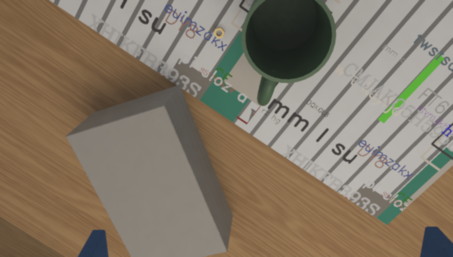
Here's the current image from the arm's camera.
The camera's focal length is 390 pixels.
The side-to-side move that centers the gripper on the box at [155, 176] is 8.2 cm to the left.
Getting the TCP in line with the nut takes 1.9 cm to the left and 2.8 cm up.
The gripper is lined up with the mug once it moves 5.3 cm to the right and 2.1 cm up.
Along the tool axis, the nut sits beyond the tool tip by 32.0 cm.
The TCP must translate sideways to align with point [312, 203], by 9.6 cm to the right.
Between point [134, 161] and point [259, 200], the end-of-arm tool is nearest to point [134, 161].
